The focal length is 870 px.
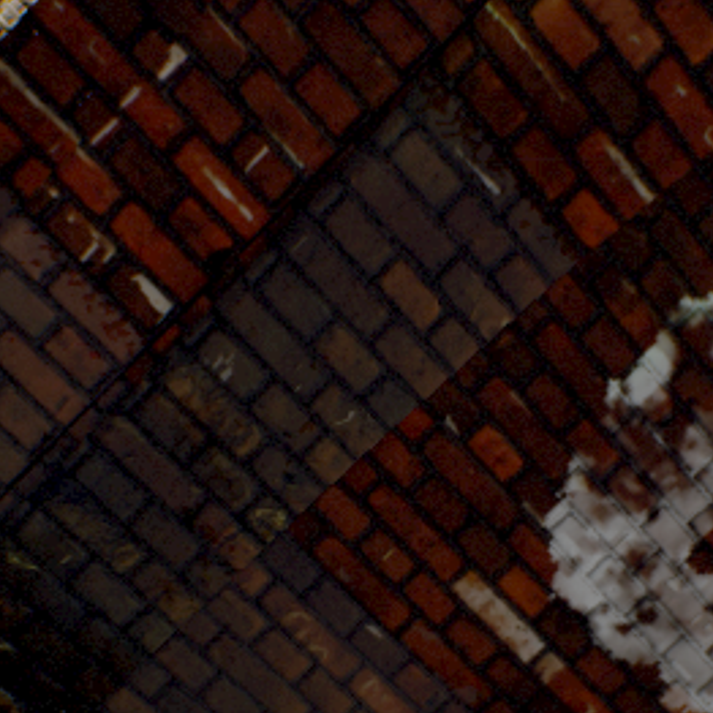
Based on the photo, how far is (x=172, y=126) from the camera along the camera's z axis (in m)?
1.96

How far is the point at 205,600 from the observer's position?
1907 millimetres

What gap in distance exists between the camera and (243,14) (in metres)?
1.96

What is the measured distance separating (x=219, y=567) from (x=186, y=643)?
0.33m

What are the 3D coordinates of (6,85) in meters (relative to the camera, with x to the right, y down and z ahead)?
(-0.73, -0.54, 2.10)

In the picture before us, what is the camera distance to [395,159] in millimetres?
1871

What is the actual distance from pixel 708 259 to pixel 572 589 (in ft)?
2.81

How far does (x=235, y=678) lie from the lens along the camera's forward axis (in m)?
2.10

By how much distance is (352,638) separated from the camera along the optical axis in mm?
2110

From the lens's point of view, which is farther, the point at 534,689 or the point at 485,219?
the point at 534,689

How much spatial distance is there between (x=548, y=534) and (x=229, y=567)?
79 centimetres

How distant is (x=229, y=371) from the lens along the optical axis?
6.19 feet

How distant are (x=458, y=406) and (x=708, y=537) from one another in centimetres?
74

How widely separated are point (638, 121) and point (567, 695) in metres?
1.37

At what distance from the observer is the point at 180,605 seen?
6.26 feet

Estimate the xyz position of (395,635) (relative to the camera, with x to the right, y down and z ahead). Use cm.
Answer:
(10, 71, 211)

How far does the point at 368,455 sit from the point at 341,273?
457 mm

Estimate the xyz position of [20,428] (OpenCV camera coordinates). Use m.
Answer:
(-0.73, 0.17, 1.97)

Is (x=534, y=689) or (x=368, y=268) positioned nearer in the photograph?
(x=368, y=268)

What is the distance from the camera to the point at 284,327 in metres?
1.89
